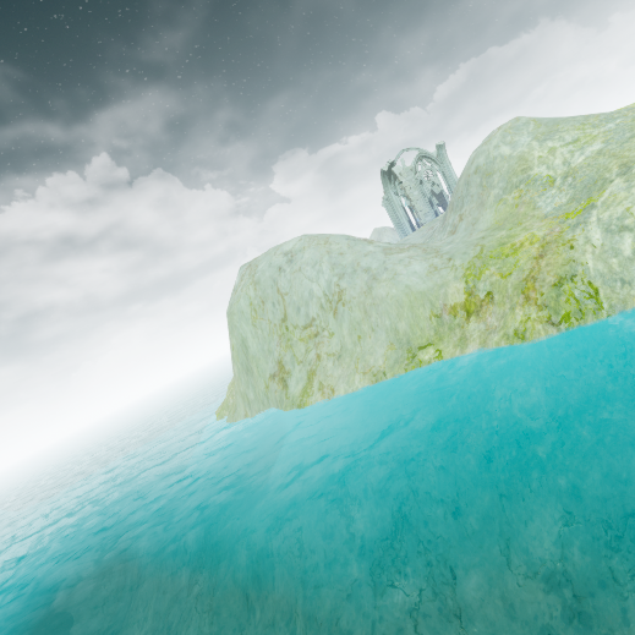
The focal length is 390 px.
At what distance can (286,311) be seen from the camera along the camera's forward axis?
22001mm

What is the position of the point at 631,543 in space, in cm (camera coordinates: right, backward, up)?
(680, -789, -490)

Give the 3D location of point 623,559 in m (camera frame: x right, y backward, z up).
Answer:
(6.65, -7.94, -5.26)

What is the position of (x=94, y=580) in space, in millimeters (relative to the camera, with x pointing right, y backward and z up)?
(-13512, -24724, -16129)

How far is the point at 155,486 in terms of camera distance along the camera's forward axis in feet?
95.7

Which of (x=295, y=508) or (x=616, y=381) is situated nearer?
(x=616, y=381)

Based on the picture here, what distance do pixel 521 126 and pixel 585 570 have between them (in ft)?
62.3

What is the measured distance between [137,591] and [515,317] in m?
23.1

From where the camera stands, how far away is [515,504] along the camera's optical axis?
1015cm

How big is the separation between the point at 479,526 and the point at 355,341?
30.4 feet

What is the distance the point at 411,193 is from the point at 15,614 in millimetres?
46312

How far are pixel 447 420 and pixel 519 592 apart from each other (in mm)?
4983

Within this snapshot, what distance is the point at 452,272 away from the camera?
625 inches

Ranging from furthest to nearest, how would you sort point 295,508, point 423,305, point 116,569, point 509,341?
point 116,569 → point 423,305 → point 295,508 → point 509,341

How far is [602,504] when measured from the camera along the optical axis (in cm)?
865

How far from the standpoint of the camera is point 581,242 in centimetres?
1186

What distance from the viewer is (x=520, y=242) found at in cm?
1402

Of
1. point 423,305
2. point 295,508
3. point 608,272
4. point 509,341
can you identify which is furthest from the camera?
point 423,305

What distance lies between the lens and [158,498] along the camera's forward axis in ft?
84.2

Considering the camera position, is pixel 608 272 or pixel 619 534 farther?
pixel 608 272

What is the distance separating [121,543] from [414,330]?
76.3 feet

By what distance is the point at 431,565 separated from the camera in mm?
10688

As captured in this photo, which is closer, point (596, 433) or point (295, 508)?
point (596, 433)
